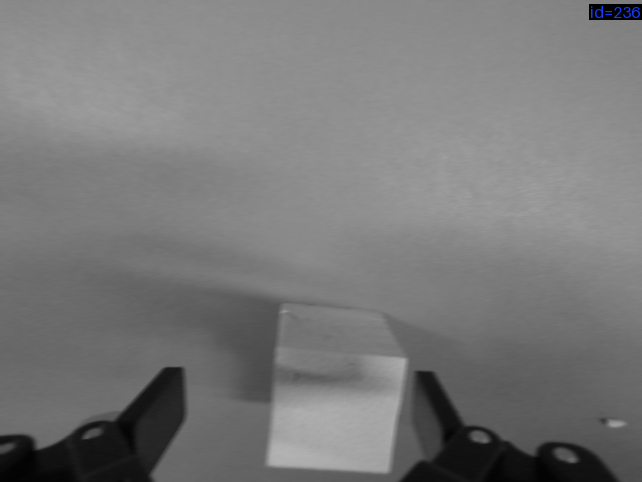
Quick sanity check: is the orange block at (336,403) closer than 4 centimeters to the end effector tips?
yes
